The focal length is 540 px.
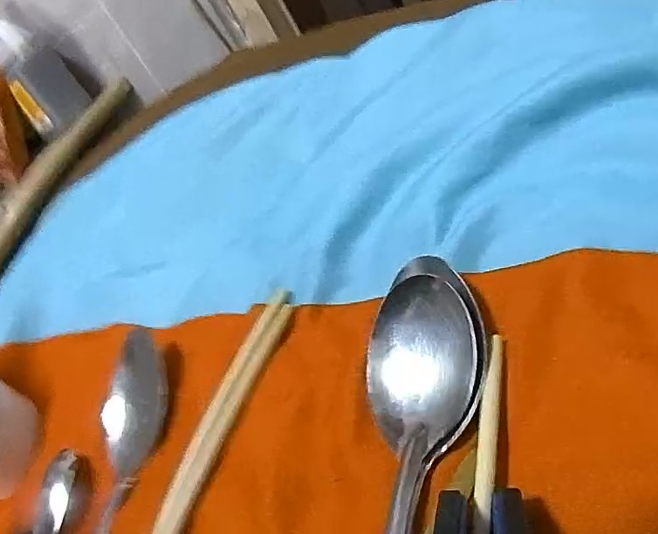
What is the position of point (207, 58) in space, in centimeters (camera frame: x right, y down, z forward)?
(-18.2, -29.2, 70.1)

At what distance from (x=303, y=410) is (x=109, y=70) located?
762mm

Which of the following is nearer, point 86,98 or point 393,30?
point 393,30

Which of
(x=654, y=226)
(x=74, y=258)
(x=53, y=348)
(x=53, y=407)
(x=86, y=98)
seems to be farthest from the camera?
(x=86, y=98)

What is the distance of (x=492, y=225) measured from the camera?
0.165 meters

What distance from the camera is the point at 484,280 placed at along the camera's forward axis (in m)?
0.154

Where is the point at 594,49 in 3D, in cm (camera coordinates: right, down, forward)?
(9.4, -8.8, 17.6)

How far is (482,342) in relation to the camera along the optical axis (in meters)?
0.135

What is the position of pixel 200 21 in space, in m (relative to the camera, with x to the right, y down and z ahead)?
(-0.189, -0.331, 0.658)

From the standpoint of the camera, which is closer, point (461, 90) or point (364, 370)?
point (364, 370)

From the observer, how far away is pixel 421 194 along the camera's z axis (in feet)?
0.608

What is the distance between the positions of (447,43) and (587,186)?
102mm

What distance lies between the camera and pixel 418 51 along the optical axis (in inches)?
8.93

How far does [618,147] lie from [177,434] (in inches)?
7.06

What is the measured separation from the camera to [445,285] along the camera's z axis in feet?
0.480

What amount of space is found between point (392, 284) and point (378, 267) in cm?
2.3

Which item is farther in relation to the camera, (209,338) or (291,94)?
(291,94)

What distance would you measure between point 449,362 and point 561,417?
3.2 centimetres

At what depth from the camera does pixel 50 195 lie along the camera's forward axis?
644 millimetres

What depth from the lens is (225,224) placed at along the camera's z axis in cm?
24.1

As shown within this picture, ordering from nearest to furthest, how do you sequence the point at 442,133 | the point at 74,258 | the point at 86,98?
the point at 442,133 → the point at 74,258 → the point at 86,98

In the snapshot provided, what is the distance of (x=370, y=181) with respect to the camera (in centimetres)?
20.2

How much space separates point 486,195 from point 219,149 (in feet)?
0.510
